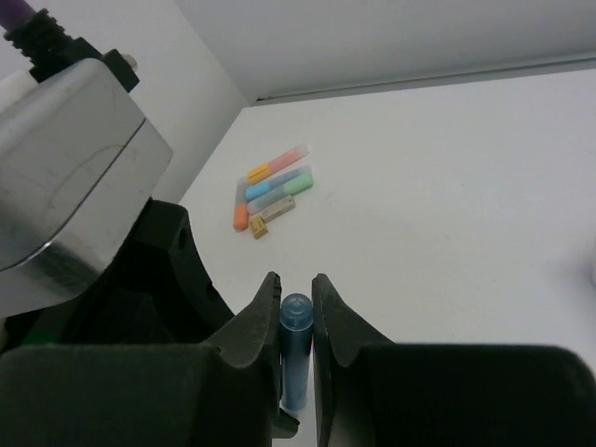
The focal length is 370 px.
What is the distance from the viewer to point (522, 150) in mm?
419

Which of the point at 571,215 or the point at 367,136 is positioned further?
the point at 367,136

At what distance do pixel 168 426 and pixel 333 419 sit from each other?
1.52 inches

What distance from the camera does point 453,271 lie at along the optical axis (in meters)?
0.38

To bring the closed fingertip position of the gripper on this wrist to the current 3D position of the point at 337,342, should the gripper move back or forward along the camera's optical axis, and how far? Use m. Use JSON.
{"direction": "back", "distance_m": 0.069}

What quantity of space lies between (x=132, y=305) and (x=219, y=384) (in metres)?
0.07

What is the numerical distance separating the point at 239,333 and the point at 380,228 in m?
0.39

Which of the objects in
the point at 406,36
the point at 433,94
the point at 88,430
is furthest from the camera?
the point at 406,36

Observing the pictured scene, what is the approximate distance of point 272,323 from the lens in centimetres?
9.4

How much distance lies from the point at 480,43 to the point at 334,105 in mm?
245

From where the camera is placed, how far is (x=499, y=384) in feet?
0.10

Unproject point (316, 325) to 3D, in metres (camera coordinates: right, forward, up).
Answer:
(0.004, 0.099, -0.027)

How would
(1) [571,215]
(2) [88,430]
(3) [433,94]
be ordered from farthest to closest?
(3) [433,94] → (1) [571,215] → (2) [88,430]

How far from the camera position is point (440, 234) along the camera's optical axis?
1.350 feet

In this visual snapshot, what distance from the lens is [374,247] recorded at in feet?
1.46

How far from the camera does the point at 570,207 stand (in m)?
0.36

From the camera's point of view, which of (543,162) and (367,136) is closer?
(543,162)

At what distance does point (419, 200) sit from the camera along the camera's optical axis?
1.480ft

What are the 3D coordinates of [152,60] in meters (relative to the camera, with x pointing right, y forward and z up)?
(-0.306, 0.738, 0.335)

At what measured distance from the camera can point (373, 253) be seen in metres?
0.44

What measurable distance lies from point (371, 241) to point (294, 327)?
0.35m

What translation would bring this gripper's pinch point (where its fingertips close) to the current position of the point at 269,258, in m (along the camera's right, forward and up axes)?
(-0.045, 0.373, -0.023)

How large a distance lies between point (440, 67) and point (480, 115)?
172mm

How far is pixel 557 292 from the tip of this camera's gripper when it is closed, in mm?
289

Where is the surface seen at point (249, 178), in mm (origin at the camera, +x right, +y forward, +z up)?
(-92, 634, 82)

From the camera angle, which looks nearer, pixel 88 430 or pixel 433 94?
pixel 88 430

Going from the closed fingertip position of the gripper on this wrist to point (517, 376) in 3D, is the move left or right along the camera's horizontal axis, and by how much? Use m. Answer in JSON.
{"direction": "right", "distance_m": 0.021}
